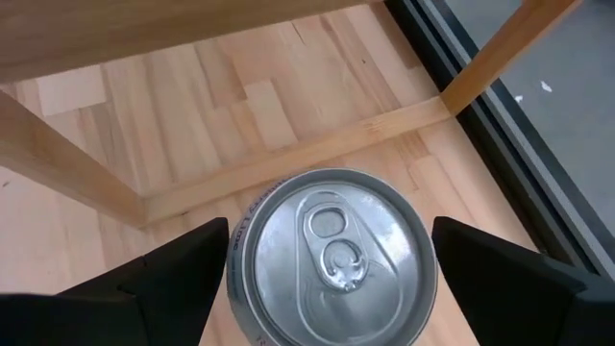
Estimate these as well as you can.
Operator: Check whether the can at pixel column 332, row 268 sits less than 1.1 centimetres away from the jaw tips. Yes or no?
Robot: no
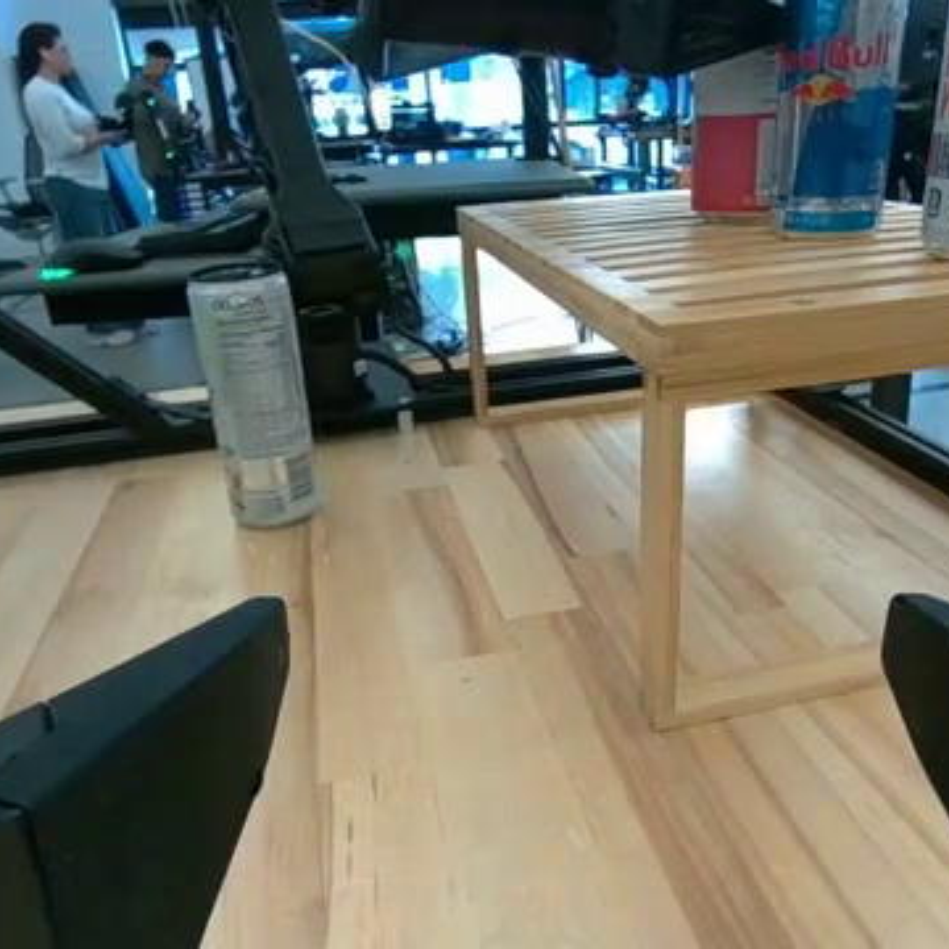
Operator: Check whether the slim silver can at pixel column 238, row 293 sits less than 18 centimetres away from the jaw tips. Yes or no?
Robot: no
